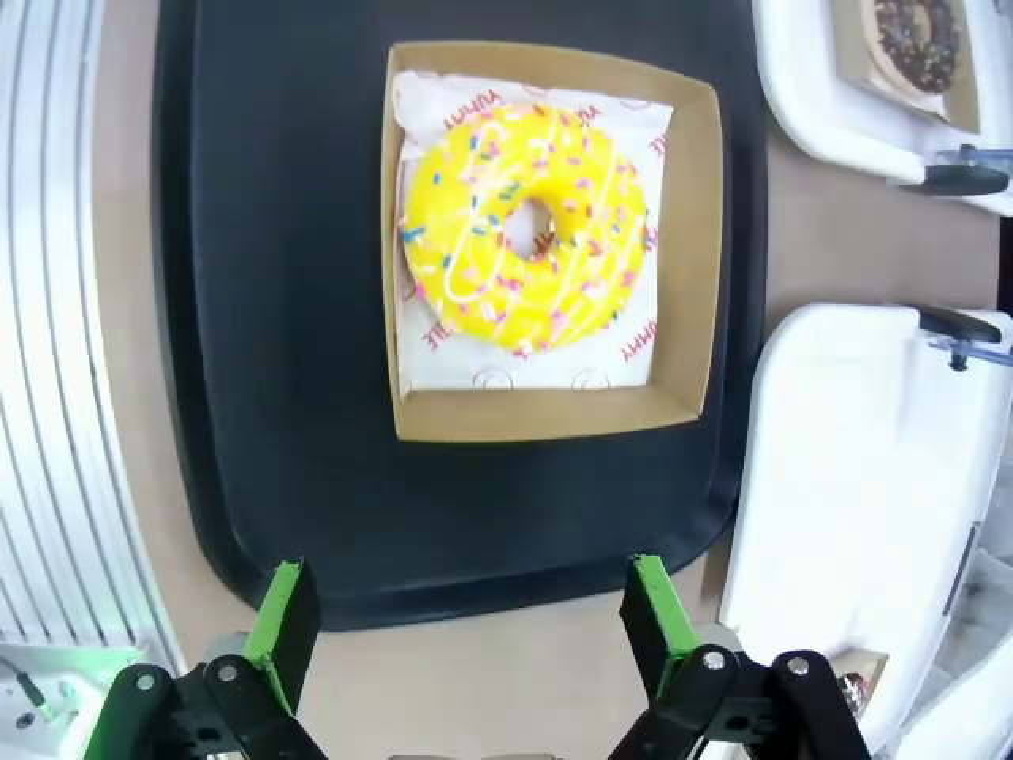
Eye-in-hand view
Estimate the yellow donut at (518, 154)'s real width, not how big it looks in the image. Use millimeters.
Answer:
It measures about 90 millimeters.
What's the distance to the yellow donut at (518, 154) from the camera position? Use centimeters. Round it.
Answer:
I'd estimate 18 centimeters.
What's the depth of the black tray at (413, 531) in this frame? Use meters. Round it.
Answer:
I'd estimate 0.25 meters.
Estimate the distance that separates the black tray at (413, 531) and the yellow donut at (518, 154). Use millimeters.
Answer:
Just about 167 millimeters.
